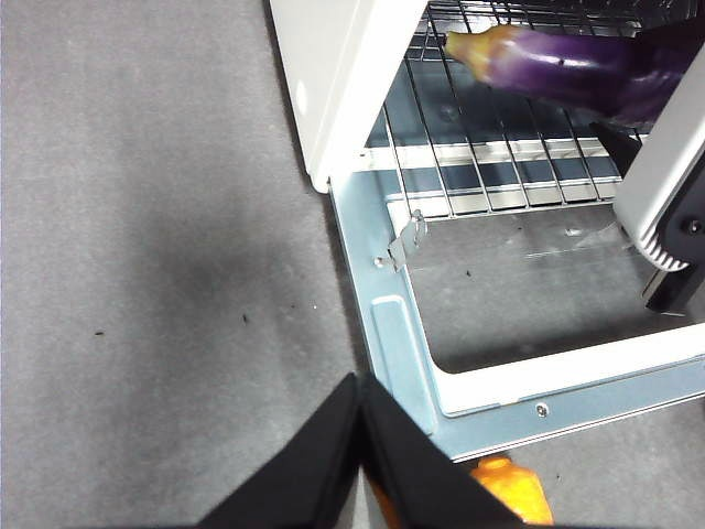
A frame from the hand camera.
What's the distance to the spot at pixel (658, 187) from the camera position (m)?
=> 0.183
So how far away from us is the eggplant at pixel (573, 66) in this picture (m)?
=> 0.253
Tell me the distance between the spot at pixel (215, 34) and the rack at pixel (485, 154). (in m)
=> 0.211
